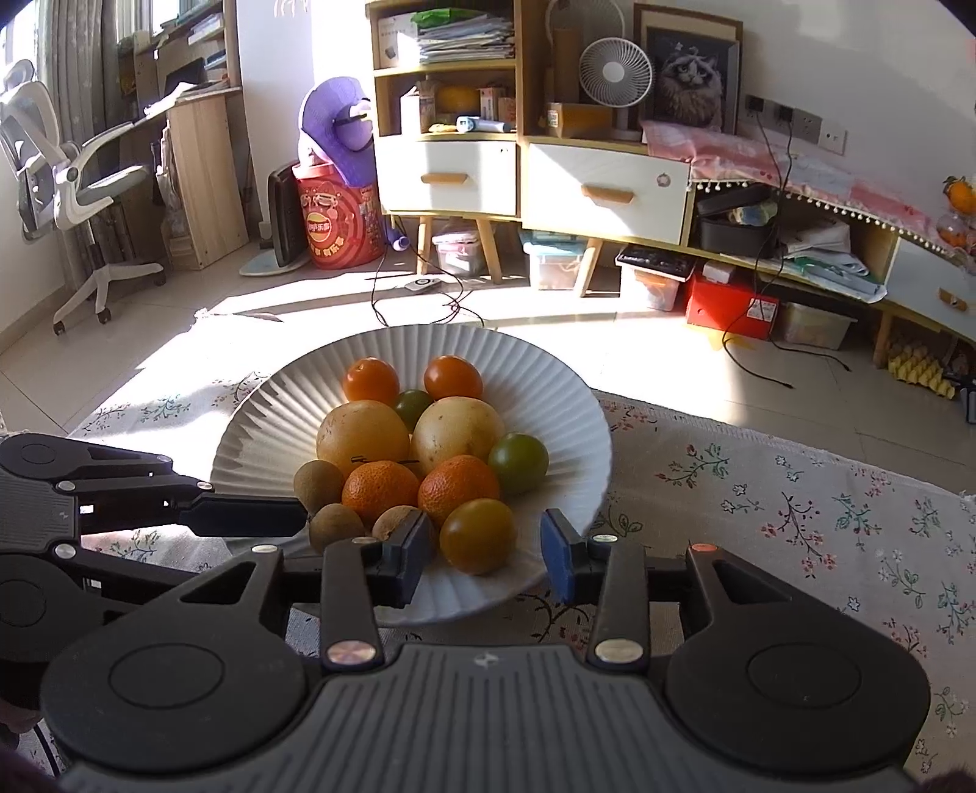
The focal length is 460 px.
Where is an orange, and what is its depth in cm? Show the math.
Position in the image: (462, 480)
Opposite edges: (417, 505), (491, 470)
Span in pixels = √((491 − 417)² + (505 − 470)²) = 82 px
Actual span ≈ 3.5 cm
Depth = focal length × actual span ÷ span in pixels = 460 × 3.5 ÷ 82 = 19.6 cm
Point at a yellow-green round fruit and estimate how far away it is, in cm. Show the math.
Position in the image: (455, 425)
Opposite edges: (412, 442), (502, 420)
Span in pixels = √((502 − 412)² + (442 − 420)²) = 93 px
Actual span ≈ 4.6 cm
Depth = focal length × actual span ÷ span in pixels = 460 × 4.6 ÷ 93 = 22.8 cm
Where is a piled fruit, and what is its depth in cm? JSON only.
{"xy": [435, 450], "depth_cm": 21.6}
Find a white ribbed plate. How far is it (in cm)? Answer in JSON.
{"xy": [540, 398], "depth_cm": 25.3}
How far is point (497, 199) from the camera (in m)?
0.966
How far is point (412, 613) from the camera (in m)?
0.150
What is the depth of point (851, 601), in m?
0.166
